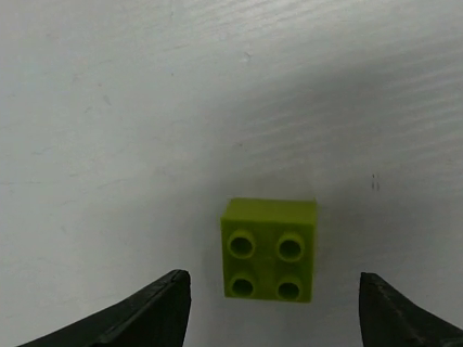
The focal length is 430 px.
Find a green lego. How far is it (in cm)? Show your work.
Location: (268, 234)
Edges: (265, 299), (269, 199)
Apparent span = √((269 − 265)² + (299 − 199)²) = 100 px
Real span ≈ 3.5 cm
Depth = focal length × real span ÷ apparent span = 430 × 3.5 ÷ 100 = 15.1 cm
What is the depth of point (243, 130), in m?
0.145
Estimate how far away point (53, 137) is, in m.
0.151
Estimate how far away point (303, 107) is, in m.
0.140
